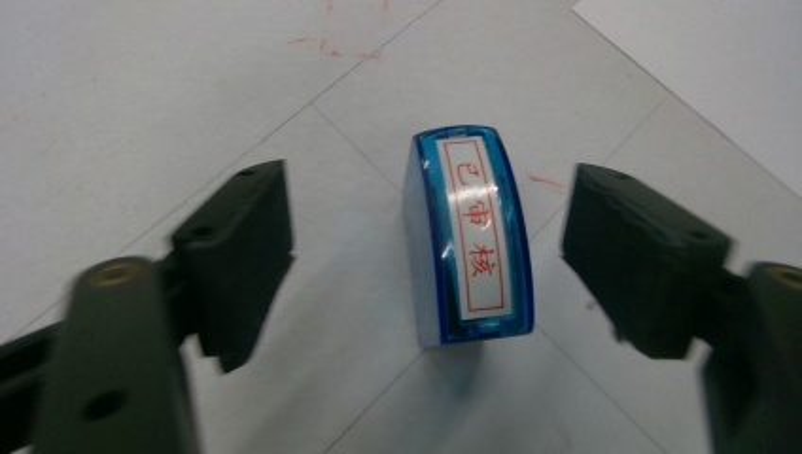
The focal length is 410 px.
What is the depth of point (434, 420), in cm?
12.0
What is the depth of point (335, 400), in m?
0.121
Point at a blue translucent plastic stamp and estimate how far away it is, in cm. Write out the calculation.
Pixel: (464, 216)
Opposite edges: (453, 128), (479, 338)
Span in pixels = √((479 − 453)² + (338 − 128)²) = 212 px
Real span ≈ 4.4 cm
Depth = focal length × real span ÷ span in pixels = 410 × 4.4 ÷ 212 = 8.5 cm
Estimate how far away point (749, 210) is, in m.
0.141
